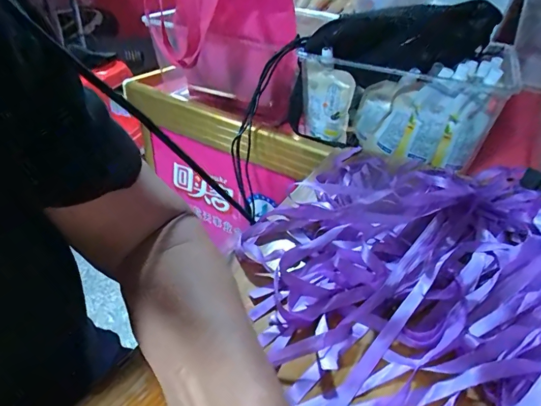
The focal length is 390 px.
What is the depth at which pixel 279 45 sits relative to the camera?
1.894ft

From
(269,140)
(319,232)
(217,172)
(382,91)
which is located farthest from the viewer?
(217,172)

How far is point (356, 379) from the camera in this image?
0.832 ft

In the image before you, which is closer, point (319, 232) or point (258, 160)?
point (319, 232)

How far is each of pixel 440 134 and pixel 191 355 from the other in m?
0.467

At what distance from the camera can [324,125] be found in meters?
0.610

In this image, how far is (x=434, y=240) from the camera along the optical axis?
1.094ft

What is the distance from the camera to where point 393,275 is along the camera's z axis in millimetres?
303

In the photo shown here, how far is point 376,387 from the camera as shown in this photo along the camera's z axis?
0.249 m

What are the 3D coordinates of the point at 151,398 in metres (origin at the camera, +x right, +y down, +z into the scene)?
(-0.074, 0.121, 0.242)

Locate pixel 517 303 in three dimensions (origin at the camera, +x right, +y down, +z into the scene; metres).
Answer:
(0.186, 0.076, 0.292)

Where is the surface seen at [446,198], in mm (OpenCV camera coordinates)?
(160, -4, 353)

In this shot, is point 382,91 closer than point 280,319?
No

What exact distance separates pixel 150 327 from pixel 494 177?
414 millimetres

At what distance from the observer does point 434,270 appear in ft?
1.028

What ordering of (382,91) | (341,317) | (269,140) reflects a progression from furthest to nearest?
(269,140) → (382,91) → (341,317)

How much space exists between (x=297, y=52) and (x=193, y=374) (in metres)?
0.481

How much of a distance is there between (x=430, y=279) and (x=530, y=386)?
0.091 m

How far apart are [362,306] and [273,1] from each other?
0.461 metres

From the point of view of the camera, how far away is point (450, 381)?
9.84 inches

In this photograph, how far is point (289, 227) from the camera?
0.381 metres

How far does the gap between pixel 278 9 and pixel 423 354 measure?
490mm
